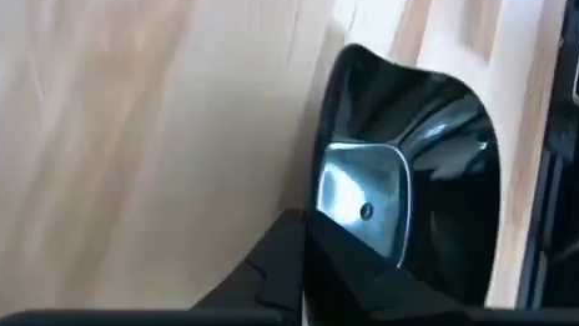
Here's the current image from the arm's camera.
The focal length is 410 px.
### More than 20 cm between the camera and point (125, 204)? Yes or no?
No

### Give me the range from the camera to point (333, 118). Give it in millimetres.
~121 mm

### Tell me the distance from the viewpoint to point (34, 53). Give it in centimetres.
~9.0 cm

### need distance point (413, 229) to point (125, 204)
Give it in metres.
~0.090 m

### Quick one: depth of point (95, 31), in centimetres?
~9.7 cm

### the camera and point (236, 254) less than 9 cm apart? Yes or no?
No

